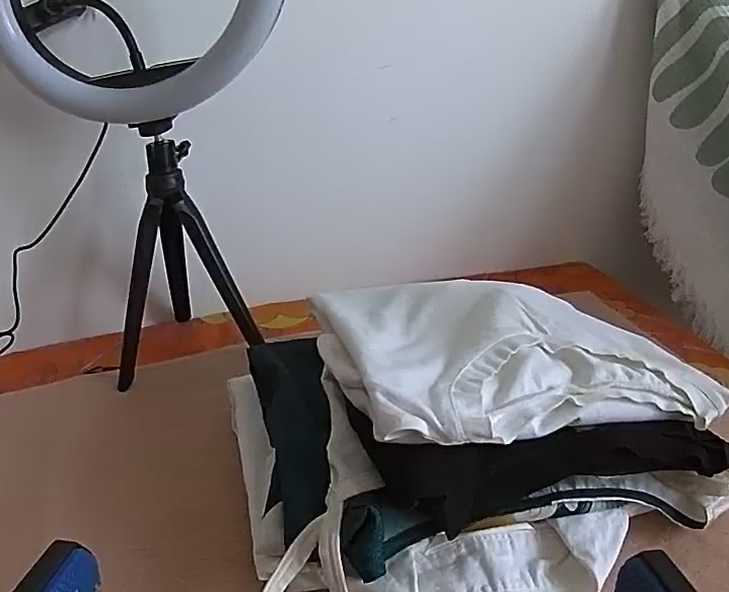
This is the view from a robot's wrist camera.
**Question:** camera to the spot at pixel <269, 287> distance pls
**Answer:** 66.2 centimetres.

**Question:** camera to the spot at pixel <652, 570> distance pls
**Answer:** 9.3 centimetres.

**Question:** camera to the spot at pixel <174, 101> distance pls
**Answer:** 45.2 centimetres.

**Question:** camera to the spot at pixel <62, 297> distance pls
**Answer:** 57.8 centimetres.

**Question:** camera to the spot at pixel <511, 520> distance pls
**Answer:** 32.5 centimetres.

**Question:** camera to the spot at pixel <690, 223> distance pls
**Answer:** 63.2 centimetres.

